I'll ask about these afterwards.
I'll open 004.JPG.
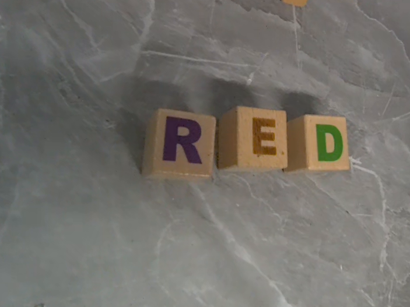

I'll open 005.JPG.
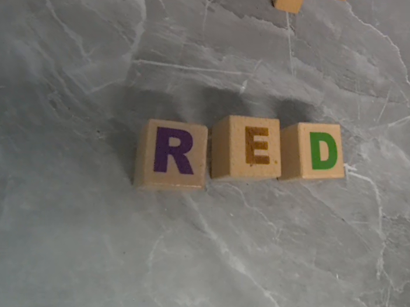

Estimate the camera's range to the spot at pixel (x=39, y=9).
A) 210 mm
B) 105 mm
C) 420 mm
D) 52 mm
A) 210 mm
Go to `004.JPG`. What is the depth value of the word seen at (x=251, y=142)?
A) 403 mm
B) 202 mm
B) 202 mm
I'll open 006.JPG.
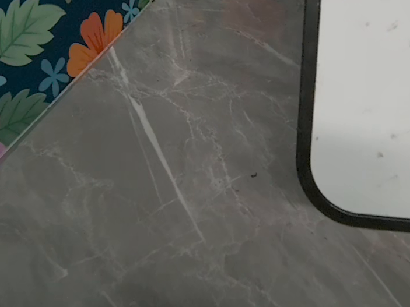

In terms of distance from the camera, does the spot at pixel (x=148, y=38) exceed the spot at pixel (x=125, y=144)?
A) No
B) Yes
B) Yes
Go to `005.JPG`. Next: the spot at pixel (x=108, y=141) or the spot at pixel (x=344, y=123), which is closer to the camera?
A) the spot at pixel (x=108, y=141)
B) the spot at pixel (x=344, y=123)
A) the spot at pixel (x=108, y=141)
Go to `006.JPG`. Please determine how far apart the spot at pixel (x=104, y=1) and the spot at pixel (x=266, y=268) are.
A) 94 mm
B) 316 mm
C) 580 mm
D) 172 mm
B) 316 mm
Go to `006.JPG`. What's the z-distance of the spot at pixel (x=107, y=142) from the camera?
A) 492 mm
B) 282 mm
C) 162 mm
B) 282 mm
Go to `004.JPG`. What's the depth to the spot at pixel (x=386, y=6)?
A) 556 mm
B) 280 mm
B) 280 mm
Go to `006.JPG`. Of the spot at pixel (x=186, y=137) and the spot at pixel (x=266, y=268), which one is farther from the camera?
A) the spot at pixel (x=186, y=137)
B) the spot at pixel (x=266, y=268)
A) the spot at pixel (x=186, y=137)
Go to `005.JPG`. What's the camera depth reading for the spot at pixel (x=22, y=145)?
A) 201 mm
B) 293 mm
A) 201 mm
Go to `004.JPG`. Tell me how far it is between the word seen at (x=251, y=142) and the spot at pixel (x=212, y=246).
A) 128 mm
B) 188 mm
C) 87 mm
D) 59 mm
D) 59 mm
